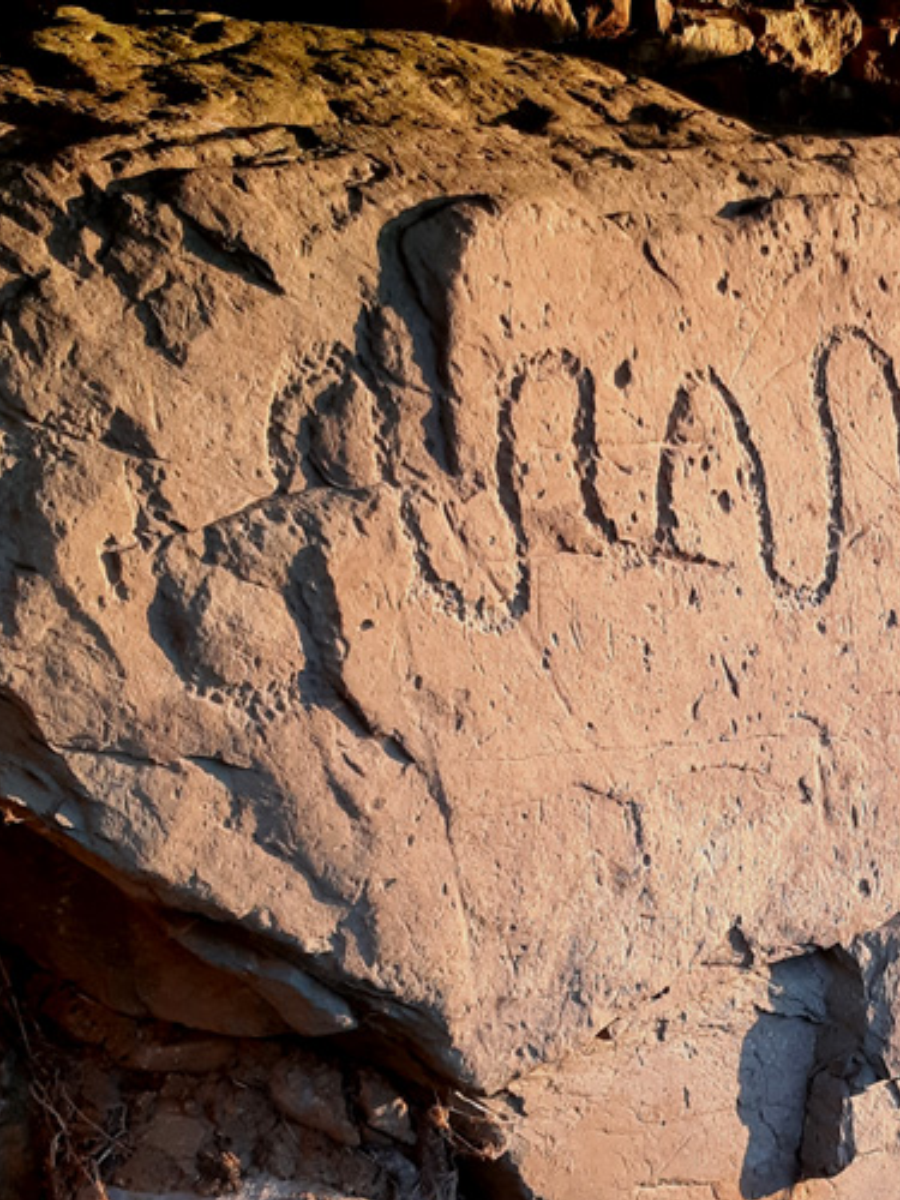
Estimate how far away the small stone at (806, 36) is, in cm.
262.1
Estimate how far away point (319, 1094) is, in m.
1.95
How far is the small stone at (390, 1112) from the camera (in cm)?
195.6
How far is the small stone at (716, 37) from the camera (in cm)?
249.6
